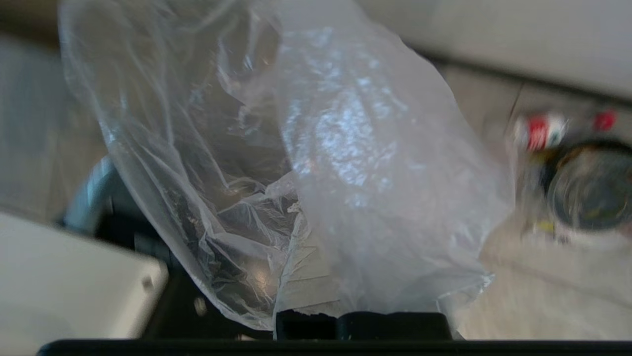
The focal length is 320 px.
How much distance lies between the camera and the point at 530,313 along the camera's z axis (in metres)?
0.66

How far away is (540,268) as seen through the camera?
2.148 ft

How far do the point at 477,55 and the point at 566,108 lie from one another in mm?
238

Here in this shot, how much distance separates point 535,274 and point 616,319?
16.8cm

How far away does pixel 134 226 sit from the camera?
0.56 meters

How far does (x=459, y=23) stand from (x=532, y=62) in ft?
0.54

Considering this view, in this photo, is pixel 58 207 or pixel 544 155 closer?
pixel 544 155

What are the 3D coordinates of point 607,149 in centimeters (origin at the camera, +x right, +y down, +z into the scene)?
(51.7, -5.2, 56.0)

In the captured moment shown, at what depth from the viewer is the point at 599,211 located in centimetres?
56.1

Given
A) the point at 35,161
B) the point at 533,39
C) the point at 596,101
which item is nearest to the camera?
the point at 533,39

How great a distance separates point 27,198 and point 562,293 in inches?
51.05

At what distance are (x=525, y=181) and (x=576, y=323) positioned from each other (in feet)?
1.02

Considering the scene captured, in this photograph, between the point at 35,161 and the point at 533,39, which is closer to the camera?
the point at 533,39

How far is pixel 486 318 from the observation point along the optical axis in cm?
68.2

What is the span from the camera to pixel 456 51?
563mm

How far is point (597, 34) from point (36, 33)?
111.6cm

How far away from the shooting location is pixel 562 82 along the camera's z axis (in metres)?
0.57

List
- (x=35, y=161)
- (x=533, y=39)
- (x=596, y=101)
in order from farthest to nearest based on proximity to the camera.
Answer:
(x=35, y=161) > (x=596, y=101) > (x=533, y=39)

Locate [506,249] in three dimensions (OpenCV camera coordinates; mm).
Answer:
(399, 149, 666)

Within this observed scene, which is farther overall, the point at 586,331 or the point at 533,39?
the point at 586,331

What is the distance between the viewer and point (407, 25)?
1.701 ft

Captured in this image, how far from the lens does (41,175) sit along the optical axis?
845 mm

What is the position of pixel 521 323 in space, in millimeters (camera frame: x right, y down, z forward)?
(433, 306, 668)
